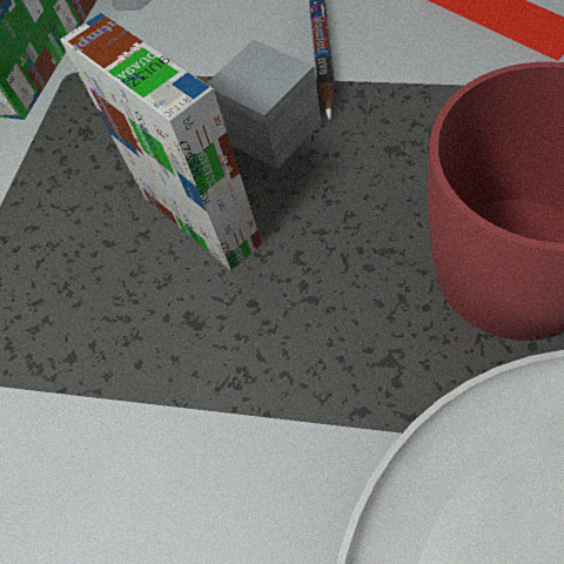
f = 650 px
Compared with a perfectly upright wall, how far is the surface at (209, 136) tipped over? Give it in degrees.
0
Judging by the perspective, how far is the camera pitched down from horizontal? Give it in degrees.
58
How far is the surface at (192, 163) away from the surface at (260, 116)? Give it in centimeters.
8.6
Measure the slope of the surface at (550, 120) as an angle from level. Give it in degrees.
87
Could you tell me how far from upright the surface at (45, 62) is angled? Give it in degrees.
0
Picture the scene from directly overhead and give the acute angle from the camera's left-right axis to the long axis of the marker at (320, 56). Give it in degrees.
88
